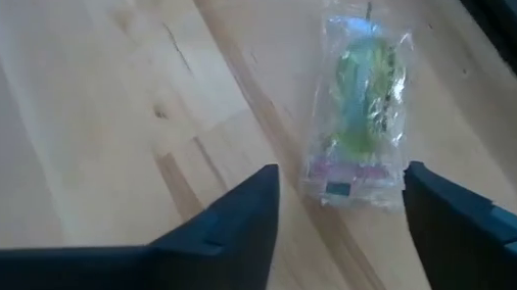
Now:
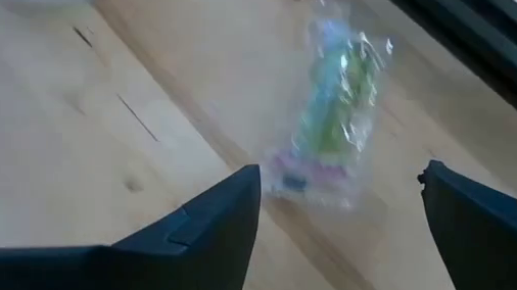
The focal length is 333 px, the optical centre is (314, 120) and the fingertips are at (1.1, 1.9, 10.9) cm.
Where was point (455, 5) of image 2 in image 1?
out of view
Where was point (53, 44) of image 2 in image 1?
out of view
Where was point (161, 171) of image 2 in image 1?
[189, 104]
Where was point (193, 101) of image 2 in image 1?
[236, 47]
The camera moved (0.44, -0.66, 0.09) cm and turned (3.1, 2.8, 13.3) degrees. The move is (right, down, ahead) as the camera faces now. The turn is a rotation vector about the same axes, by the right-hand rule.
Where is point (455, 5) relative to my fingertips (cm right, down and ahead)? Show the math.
Same point in image 1: out of view, so can't triangulate
Depth ~ 12.3 cm
Right of the camera = (x - centre x) * depth / focal length = (455 - 314) * 12.3 / 333 = 5.2 cm
Down from the camera = (y - centre y) * depth / focal length = (5 - 120) * 12.3 / 333 = -4.2 cm
Offset = (right, down, depth) - fingertips = (5.2, -4.2, 12.3) - (1.1, 1.9, 10.9) = (4.1, -6.1, 1.4) cm
Is that point where the fingertips would close? no
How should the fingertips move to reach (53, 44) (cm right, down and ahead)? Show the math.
Same point in image 1: out of view, so can't triangulate
Depth ~ 14.9 cm
Right of the camera ~ -11.8 cm
Down from the camera ~ -3.5 cm
Offset = (right, down, depth) - fingertips = (-11.8, -3.5, 14.9) - (1.1, 1.9, 10.9) = (-12.9, -5.4, 4.0) cm
Is that point where the fingertips would close? no
